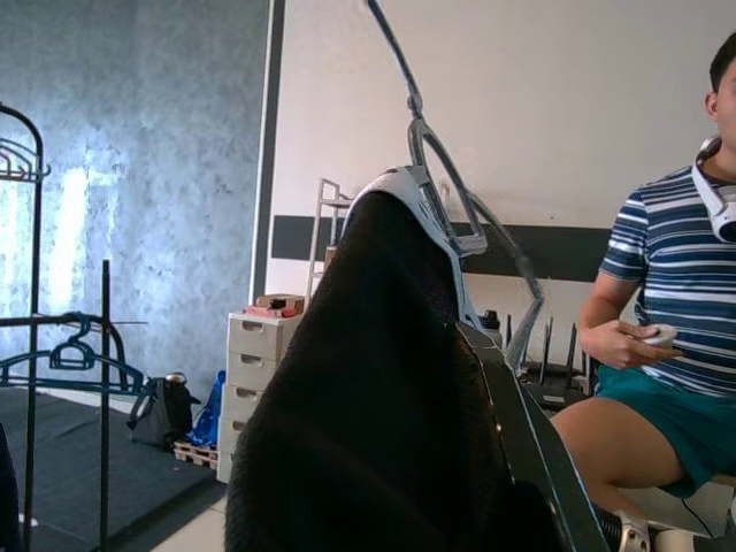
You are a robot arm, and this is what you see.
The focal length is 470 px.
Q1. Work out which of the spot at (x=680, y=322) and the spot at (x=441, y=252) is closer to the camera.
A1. Going with the spot at (x=441, y=252).

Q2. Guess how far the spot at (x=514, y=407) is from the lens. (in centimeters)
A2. Depth: 7.9 cm.

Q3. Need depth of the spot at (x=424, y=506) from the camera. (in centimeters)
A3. Close to 7.4 cm.

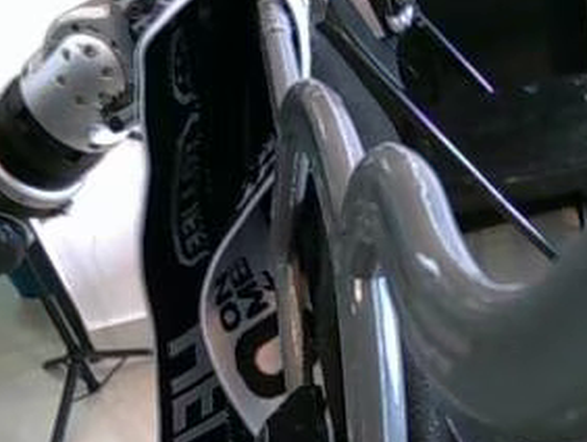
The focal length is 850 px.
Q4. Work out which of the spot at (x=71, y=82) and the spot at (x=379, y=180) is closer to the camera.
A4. Going with the spot at (x=379, y=180).

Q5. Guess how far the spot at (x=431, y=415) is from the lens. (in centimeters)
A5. Depth: 7.6 cm.

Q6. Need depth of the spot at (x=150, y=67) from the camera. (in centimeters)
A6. Close to 20.8 cm.

